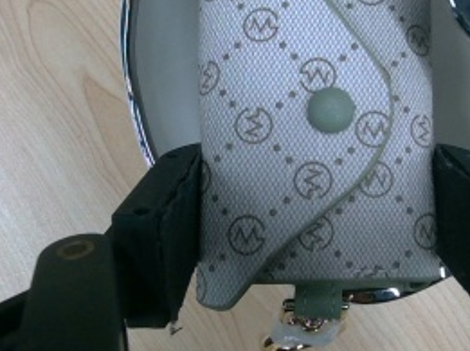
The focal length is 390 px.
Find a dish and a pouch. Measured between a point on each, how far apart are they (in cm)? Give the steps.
Dish: at (137, 65), depth ≈ 11.7 cm
Pouch: at (314, 110), depth ≈ 7.7 cm
Gap in the image plane ≈ 5.3 cm
Depth gap = 11.7 − 7.7 = 4.0 cm
Distance = √(gap in the image plane² + depth gap²) = √(5.3² + 4.0²) = 6.6 cm
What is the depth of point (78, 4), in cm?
18.3
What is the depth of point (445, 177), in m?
0.080
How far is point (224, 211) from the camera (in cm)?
7.8
